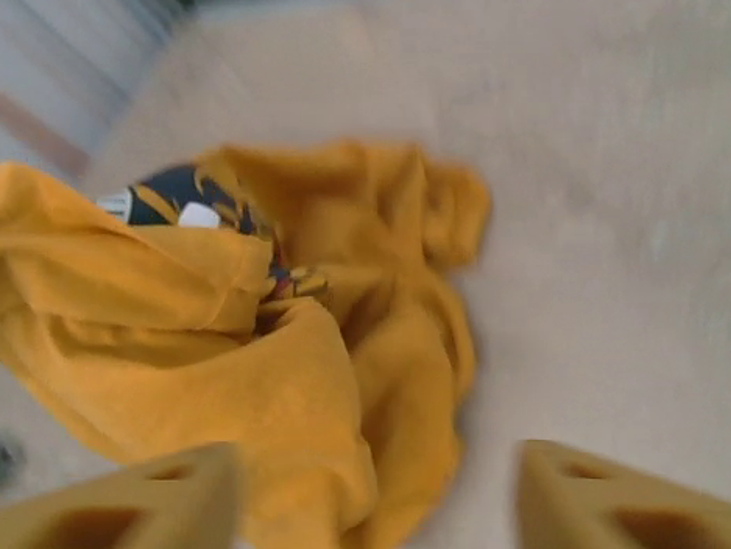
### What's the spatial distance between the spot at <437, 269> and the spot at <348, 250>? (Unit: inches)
2.5 in

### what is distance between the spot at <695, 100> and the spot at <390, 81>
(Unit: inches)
10.3 in

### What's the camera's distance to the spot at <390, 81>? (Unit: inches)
22.3 in

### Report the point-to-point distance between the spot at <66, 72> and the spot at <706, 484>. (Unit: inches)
31.6 in

